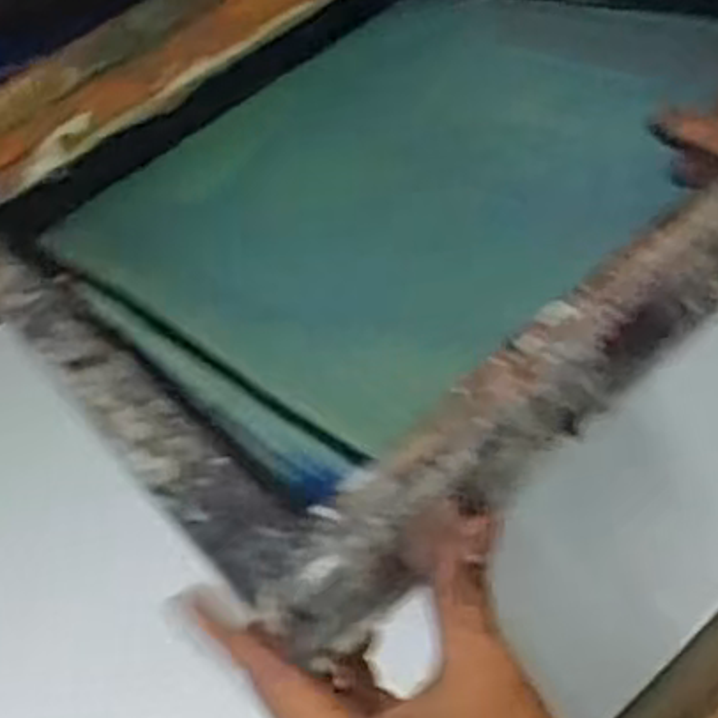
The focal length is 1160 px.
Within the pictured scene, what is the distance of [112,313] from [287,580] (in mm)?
306

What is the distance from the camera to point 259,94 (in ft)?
2.731

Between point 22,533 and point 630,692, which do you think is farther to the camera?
point 22,533

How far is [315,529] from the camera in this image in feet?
1.355

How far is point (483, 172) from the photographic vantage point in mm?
669

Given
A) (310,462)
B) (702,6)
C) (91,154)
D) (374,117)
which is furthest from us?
(91,154)

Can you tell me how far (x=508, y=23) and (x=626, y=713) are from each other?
439 mm

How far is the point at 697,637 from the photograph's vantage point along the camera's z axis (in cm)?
65.5

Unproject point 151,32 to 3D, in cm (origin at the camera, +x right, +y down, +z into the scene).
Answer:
(-14.8, -23.4, 83.3)

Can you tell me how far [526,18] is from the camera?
0.758m

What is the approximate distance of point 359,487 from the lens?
1.384ft

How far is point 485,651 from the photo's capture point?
1.374 ft

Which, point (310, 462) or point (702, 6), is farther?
point (702, 6)

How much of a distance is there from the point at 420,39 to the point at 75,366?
0.369 m

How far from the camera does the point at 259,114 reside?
2.656ft

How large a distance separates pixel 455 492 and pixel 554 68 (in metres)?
0.371

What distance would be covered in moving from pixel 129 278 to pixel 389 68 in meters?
0.240

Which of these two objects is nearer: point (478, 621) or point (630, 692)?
point (478, 621)

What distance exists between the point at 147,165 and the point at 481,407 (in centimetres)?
45.9

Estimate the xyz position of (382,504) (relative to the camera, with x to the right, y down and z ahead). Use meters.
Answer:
(0.009, 0.051, 0.412)

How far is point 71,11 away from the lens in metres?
1.121

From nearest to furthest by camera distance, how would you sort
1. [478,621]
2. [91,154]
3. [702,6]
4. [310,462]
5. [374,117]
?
[478,621], [310,462], [702,6], [374,117], [91,154]

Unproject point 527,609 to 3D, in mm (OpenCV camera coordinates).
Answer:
(98, 144, 676)
